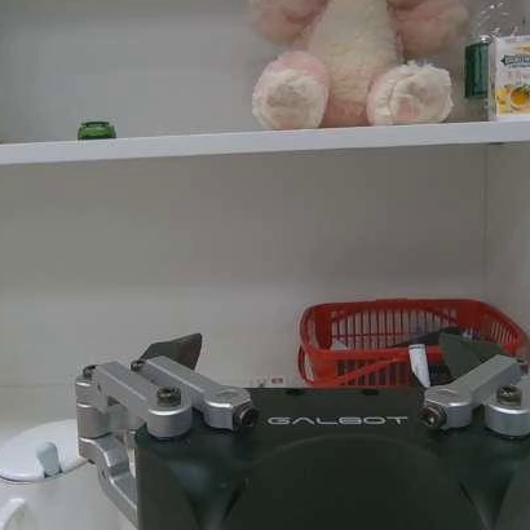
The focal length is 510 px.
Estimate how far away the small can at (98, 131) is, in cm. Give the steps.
Actual size ≈ 3.6 cm
Endpoints: (79, 131), (114, 131)
Size in the image = 114 − 79 = 35 px
Distance from the camera = focal length × actual size ÷ size in the image = 510 × 3.6 ÷ 35 = 52.5 cm
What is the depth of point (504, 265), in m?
0.63
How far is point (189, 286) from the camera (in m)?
0.73
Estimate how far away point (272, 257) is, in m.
0.72
